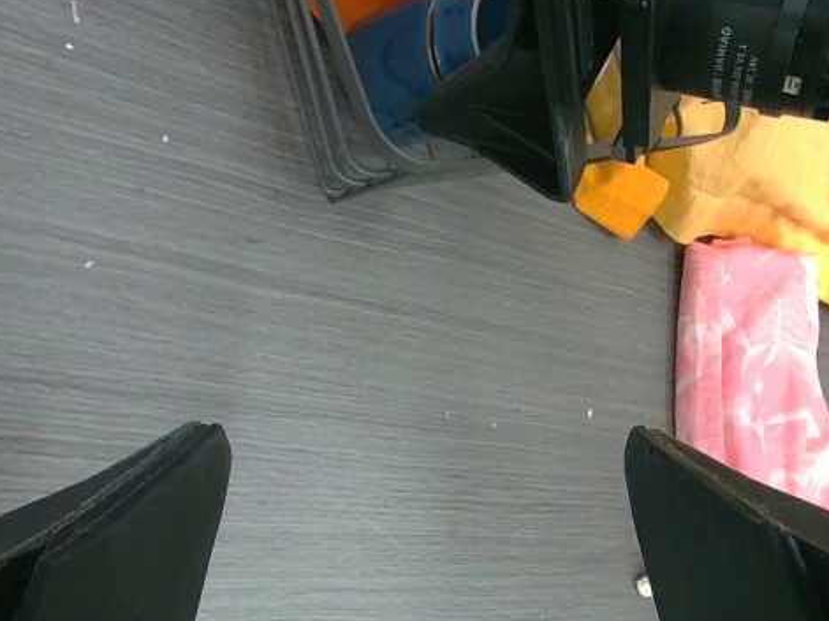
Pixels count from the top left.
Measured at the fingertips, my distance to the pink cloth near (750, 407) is 41.4 centimetres.
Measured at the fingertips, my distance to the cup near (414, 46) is 19.9 centimetres.
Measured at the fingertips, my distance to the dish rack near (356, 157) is 25.5 centimetres.
